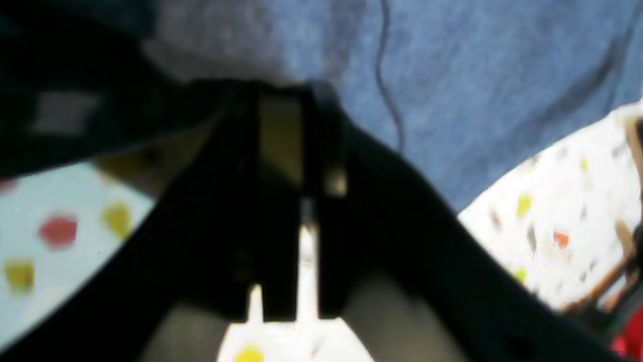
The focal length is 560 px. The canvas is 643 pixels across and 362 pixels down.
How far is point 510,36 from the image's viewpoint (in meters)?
0.19

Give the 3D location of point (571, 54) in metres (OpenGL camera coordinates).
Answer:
(0.106, 0.054, -0.237)

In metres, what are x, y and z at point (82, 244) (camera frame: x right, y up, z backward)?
(-0.062, -0.016, -0.142)

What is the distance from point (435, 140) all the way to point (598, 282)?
0.18 metres

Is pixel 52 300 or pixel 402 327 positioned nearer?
pixel 402 327

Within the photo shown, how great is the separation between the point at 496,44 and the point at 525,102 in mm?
47

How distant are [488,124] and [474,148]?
0.01 m

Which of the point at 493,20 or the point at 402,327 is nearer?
the point at 402,327

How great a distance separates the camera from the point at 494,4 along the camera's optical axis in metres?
0.18

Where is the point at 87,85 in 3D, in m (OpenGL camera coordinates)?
(-0.051, 0.021, -0.117)

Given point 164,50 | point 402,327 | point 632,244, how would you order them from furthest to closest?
point 632,244 → point 164,50 → point 402,327

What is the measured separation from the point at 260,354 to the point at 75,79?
11.4 cm

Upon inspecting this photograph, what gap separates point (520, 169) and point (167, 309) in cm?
20.7

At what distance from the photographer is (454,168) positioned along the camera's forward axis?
0.20 m

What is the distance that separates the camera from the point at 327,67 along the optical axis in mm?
156

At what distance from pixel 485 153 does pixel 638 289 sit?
151 millimetres

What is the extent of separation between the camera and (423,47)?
173mm

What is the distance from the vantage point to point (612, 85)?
0.26 metres

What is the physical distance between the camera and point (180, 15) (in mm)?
123

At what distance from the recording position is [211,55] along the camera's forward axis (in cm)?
12.9

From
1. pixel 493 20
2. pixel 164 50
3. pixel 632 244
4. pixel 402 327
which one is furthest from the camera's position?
pixel 632 244

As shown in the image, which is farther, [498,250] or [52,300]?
[498,250]

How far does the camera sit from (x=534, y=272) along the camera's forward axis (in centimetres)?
27.3
